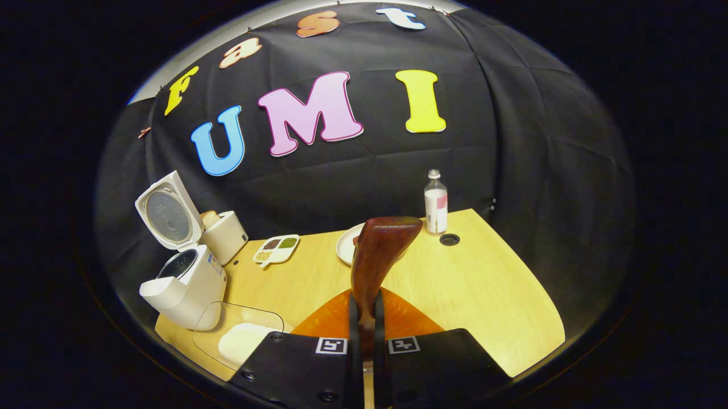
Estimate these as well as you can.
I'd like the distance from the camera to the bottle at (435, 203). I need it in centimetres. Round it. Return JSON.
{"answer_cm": 42}
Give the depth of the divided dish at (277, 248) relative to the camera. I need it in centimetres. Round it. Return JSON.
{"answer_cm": 55}
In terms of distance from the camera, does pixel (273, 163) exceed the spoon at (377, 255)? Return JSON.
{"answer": true}
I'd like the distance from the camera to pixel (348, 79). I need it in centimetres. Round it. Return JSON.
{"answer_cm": 49}
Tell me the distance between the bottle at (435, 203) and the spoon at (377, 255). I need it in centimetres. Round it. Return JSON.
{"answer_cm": 37}
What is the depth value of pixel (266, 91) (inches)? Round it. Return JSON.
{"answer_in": 19}
